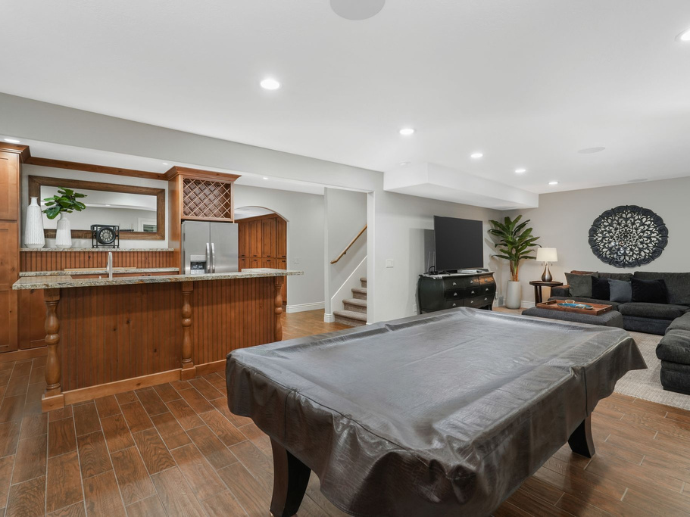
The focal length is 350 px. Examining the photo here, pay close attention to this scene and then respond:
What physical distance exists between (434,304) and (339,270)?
5.74 feet

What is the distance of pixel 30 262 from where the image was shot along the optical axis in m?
4.16

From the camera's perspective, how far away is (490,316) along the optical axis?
101 inches

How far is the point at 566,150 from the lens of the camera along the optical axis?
4169mm

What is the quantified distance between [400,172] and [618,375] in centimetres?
380

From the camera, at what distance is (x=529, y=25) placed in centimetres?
184

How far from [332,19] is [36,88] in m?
2.30

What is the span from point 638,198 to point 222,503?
7.60 metres

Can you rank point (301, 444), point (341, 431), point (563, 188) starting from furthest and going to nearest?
1. point (563, 188)
2. point (301, 444)
3. point (341, 431)

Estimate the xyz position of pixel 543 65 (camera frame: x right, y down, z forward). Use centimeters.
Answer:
(126, -123, 225)

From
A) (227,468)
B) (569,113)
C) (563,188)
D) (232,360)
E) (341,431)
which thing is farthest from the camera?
(563,188)

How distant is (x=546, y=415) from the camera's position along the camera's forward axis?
109cm

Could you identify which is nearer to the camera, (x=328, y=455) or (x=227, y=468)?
(x=328, y=455)

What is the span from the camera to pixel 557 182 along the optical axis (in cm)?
605

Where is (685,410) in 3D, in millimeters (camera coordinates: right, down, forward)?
(2590, 1161, 2706)

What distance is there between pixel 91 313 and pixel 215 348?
3.78 feet

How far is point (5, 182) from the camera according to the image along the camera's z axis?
3679mm

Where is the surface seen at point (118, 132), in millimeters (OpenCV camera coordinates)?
(-2035, -1135, 3091)

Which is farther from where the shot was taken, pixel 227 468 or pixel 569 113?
pixel 569 113

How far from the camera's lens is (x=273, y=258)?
7.69 meters

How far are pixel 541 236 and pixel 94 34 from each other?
782 centimetres

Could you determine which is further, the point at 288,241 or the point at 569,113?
the point at 288,241

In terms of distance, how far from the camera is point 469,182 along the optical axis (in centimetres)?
546
